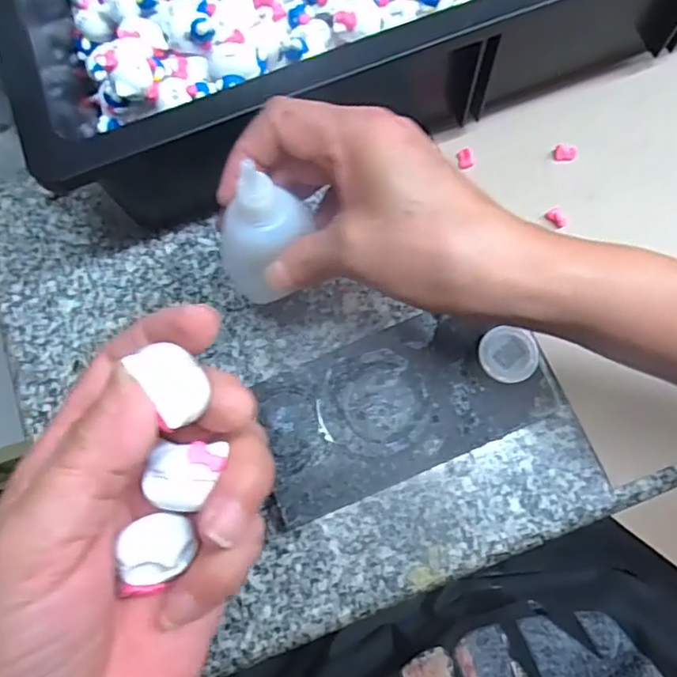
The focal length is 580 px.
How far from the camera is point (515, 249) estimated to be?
20.9 cm

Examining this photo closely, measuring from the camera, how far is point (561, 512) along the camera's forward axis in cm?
29.5

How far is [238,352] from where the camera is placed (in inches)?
12.93

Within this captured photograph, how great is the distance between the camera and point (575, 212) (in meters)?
0.34

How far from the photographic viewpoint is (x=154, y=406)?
6.51 inches

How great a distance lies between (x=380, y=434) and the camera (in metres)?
0.29

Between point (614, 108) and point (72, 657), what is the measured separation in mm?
388

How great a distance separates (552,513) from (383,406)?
10.1cm

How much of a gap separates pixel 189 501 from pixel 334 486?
11.7 centimetres

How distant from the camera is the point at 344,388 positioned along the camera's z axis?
0.983 ft

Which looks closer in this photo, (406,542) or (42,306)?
(406,542)

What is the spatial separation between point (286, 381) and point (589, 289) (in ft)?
0.51

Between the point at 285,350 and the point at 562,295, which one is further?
the point at 285,350

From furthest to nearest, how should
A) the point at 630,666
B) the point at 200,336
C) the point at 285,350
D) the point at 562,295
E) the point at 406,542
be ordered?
the point at 285,350 → the point at 406,542 → the point at 630,666 → the point at 562,295 → the point at 200,336

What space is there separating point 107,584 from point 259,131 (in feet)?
0.57

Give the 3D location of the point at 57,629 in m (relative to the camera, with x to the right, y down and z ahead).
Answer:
(-0.074, 0.077, 0.153)

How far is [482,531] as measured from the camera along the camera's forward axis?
0.964ft

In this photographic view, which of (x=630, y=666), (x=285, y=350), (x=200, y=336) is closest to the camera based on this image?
(x=200, y=336)

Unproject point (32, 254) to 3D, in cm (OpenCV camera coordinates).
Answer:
(-18.5, -5.1, 35.2)

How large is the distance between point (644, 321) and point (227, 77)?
0.802 ft

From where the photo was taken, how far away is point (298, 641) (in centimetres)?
28.5

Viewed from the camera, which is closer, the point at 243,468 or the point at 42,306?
the point at 243,468

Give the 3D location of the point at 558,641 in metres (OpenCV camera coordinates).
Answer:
(0.103, 0.141, 0.272)
